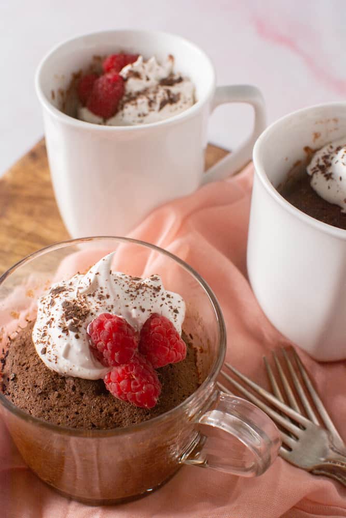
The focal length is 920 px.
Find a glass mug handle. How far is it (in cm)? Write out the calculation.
Pixel: (234, 438)
Opposite edges: (197, 436), (280, 440)
Size in the image = sqrt((280 - 197)**2 + (440 - 436)**2) = 83 px
Real size ~ 3.2 cm
Depth = focal length * real size / size in the image = 920 * 3.2 / 83 = 35.5 cm
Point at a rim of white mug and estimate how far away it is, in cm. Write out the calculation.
Pixel: (122, 128)
Opposite edges: (36, 89), (215, 84)
Size in the image = sqrt((215 - 36)**2 + (89 - 84)**2) = 179 px
Real size ~ 8.6 cm
Depth = focal length * real size / size in the image = 920 * 8.6 / 179 = 44.2 cm
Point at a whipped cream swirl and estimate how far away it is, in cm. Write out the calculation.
Pixel: (87, 306)
Opposite edges: (34, 343), (162, 283)
Size in the image = sqrt((162 - 34)**2 + (343 - 283)**2) = 141 px
Real size ~ 5.8 cm
Depth = focal length * real size / size in the image = 920 * 5.8 / 141 = 37.8 cm
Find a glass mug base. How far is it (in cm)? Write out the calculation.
Pixel: (113, 500)
Opposite edges: (49, 486), (177, 473)
Size in the image = sqrt((177 - 49)**2 + (486 - 473)**2) = 129 px
Real size ~ 5.3 cm
Depth = focal length * real size / size in the image = 920 * 5.3 / 129 = 37.8 cm
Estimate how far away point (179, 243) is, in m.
0.458
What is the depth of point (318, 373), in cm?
42.4
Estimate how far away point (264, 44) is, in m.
0.534
